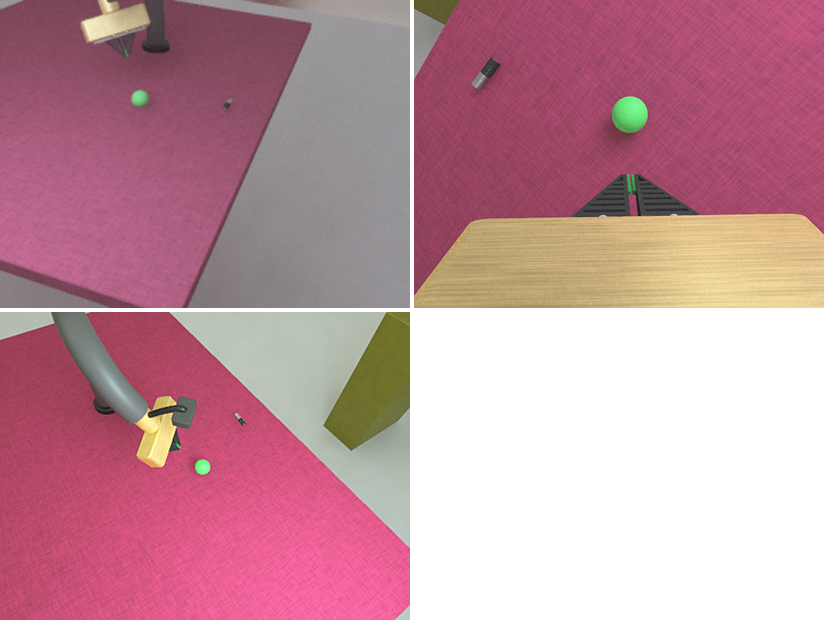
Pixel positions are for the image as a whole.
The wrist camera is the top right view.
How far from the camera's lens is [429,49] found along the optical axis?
1.470 meters

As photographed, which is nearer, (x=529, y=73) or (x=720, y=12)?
(x=720, y=12)

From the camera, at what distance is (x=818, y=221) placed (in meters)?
0.229

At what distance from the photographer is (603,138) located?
0.274m

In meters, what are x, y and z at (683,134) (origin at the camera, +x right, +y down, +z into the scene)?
(0.080, -0.024, 0.252)

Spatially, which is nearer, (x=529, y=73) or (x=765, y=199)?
(x=765, y=199)

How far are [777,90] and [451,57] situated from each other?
454mm

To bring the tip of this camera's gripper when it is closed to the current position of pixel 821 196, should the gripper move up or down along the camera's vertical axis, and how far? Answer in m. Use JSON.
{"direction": "down", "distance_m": 0.031}

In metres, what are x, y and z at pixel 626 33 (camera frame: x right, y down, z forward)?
(0.009, -0.153, 0.258)

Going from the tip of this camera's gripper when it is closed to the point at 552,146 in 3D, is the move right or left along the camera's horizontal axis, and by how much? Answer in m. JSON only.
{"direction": "left", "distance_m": 0.103}

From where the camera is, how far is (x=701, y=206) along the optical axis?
25.4 centimetres

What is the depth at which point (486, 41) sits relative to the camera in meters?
0.300

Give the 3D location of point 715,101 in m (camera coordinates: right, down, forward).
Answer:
(0.114, -0.062, 0.243)

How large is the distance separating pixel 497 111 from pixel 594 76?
159 mm

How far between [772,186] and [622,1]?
29.1cm

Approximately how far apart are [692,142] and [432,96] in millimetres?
408

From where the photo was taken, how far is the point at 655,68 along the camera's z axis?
254mm

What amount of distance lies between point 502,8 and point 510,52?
6.3 centimetres

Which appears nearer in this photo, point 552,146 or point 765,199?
point 765,199

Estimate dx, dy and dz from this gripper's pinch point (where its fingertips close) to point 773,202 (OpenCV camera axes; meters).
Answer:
(0.172, 0.039, 0.083)

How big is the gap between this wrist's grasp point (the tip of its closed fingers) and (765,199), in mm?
187

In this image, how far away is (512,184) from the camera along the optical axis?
0.308 meters

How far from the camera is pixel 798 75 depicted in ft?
0.733

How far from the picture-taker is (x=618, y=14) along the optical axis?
10.18 inches

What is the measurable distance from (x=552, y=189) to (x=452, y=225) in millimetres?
198
